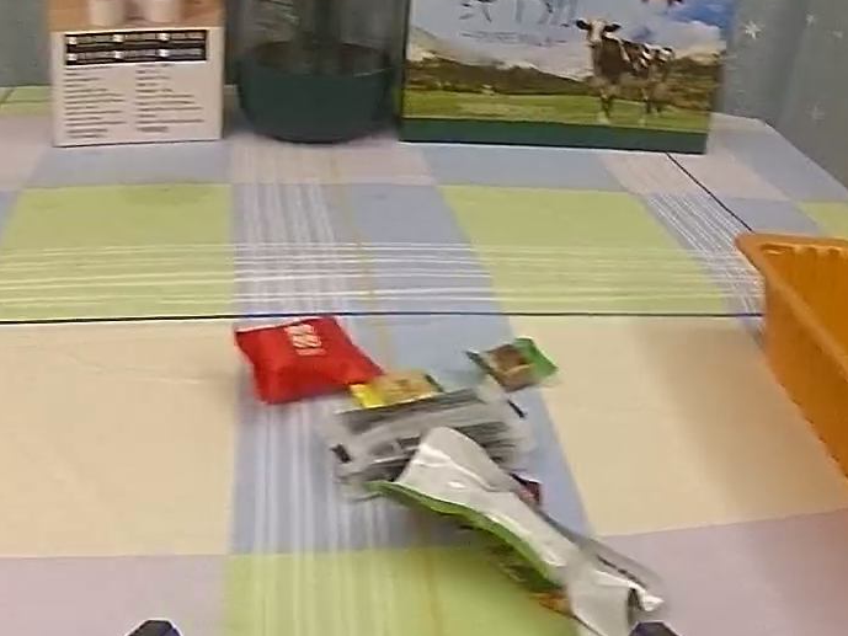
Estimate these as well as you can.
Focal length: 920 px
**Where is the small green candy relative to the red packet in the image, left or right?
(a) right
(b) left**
a

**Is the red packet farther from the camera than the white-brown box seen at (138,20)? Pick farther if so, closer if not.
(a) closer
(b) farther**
a

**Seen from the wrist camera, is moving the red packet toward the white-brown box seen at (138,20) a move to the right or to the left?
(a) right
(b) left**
b

